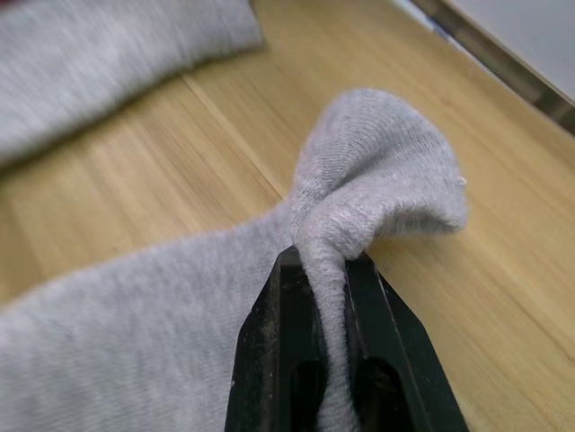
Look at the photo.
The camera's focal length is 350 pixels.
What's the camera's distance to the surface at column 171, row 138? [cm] around 15.1 cm
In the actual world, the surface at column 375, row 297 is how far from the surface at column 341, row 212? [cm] around 1.9 cm
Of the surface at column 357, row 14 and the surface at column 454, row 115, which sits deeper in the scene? the surface at column 357, row 14
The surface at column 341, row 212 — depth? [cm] around 7.7 cm
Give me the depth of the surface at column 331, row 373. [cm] around 6.5 cm
